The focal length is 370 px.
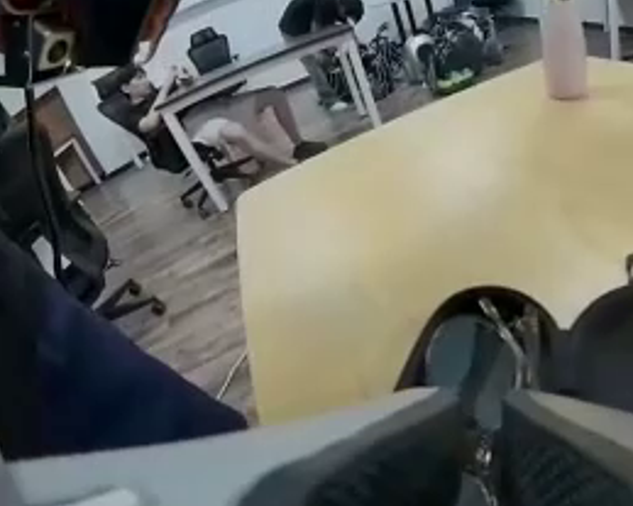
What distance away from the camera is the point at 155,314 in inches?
80.17

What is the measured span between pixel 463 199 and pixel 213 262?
196.8cm

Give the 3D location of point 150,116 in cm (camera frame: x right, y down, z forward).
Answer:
(-105.4, -78.5, 229.8)

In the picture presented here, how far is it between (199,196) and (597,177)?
3.044 m

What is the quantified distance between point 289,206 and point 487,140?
25.3 cm

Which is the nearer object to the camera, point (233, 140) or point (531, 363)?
point (531, 363)

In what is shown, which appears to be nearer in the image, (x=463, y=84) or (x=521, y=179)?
(x=521, y=179)

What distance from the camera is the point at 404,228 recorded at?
331mm

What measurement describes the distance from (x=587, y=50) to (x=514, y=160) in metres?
3.580

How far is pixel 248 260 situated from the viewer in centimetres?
41.7

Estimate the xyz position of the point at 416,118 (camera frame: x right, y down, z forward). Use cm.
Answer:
(14.2, -20.6, 53.0)

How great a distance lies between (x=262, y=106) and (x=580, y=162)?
92.66 inches

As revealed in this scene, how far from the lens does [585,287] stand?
7.53 inches

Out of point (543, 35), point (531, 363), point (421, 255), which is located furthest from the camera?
point (543, 35)

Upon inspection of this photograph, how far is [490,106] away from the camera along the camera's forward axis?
462 mm

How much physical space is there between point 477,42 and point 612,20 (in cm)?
115.6

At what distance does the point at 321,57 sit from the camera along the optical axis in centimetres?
330.9

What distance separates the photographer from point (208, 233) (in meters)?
2.467

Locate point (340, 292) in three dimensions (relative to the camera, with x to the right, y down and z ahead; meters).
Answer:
(0.019, 0.032, 0.308)

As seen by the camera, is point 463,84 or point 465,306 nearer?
point 465,306

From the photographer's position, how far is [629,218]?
0.205m

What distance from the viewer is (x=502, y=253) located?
0.251 meters

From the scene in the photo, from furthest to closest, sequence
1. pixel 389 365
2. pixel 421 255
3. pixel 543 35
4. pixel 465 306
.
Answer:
pixel 543 35 → pixel 421 255 → pixel 389 365 → pixel 465 306
